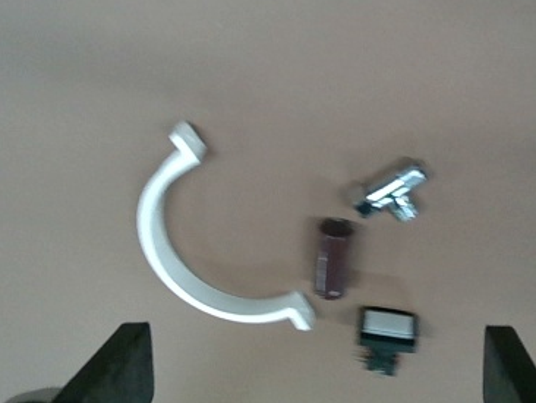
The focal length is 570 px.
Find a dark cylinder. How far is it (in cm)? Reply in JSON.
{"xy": [337, 232], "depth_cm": 45.0}
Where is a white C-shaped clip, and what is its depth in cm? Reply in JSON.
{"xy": [249, 311], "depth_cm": 48.5}
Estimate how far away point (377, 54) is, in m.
0.41
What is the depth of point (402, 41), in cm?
40.8
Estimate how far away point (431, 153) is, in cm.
43.8
